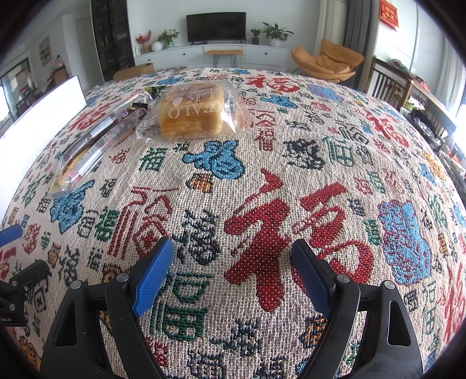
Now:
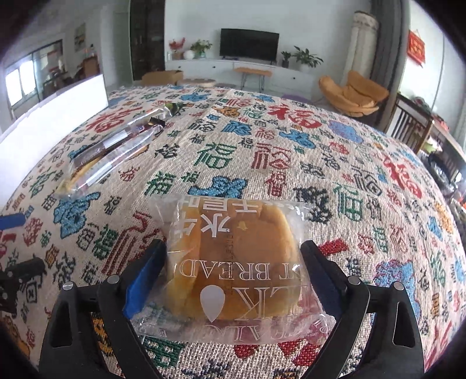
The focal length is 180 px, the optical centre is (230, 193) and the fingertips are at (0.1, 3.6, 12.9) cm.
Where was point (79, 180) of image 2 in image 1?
[71, 173]
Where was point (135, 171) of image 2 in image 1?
[125, 152]
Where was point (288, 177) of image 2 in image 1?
[276, 133]
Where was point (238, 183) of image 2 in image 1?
[229, 144]
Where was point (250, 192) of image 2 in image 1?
[242, 150]
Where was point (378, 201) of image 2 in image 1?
[366, 148]
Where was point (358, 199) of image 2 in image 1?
[347, 147]
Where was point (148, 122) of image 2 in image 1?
[131, 107]
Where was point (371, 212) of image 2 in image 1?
[362, 158]
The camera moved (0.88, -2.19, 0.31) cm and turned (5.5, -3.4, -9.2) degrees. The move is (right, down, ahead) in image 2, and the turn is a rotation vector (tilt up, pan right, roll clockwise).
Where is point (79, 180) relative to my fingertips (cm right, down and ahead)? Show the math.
In image 1: (71, 173)
Lens distortion: too large to triangulate
Depth by eye ~ 15.4 cm
Right of the camera ~ -17.5 cm
Down from the camera ~ -1.4 cm
From the fingertips = (right, down, depth) - fingertips = (-17.5, -1.4, 15.4) - (0.1, 3.6, 12.9) = (-17.6, -5.0, 2.5) cm
Would the fingertips close on that exact spot? no
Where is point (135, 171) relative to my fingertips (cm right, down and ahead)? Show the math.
In image 1: (125, 152)
Lens distortion: too large to triangulate
Depth by eye ~ 19.3 cm
Right of the camera ~ -11.4 cm
Down from the camera ~ -2.6 cm
From the fingertips = (right, down, depth) - fingertips = (-11.4, -2.6, 19.3) - (0.1, 3.6, 12.9) = (-11.5, -6.2, 6.4) cm
Would the fingertips close on that exact spot? no
